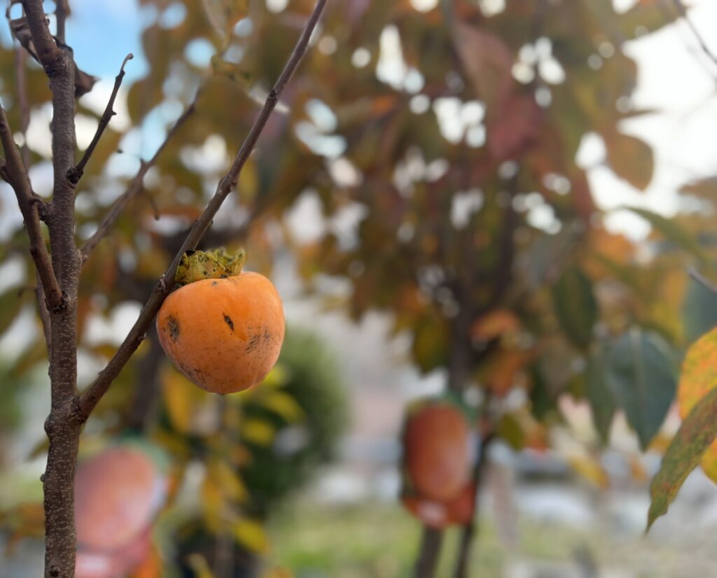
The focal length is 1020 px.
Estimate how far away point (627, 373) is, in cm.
91.9
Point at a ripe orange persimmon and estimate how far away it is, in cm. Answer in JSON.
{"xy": [223, 331], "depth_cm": 62.5}
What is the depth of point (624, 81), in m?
1.110
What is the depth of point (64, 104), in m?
0.635
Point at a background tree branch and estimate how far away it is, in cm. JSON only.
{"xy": [134, 185], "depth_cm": 72.8}
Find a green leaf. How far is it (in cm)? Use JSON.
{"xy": [641, 382], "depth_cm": 90.9}
